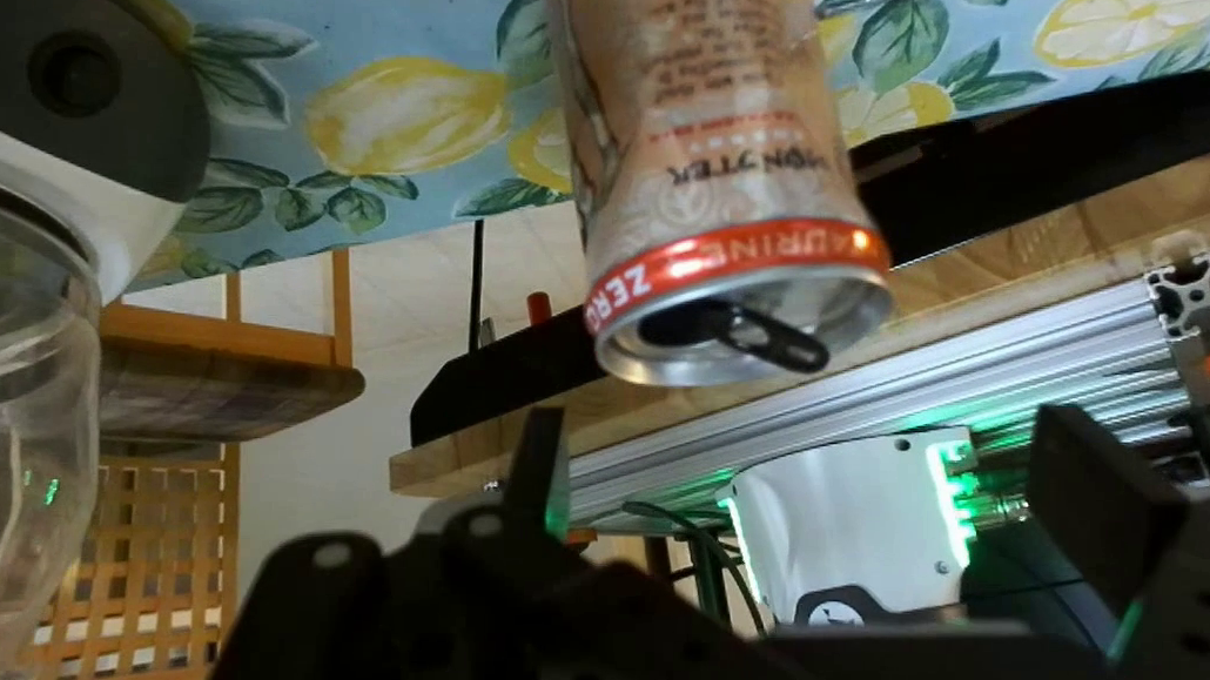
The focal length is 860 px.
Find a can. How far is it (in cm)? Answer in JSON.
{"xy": [737, 256], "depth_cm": 13.0}
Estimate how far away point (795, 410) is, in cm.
54.1
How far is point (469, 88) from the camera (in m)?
0.32
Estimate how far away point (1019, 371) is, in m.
0.47
